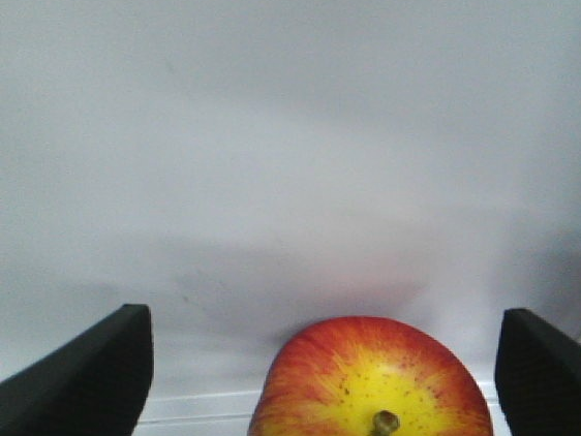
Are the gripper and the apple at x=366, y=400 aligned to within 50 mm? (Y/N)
Y.
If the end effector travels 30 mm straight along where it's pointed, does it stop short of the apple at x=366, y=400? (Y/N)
N.
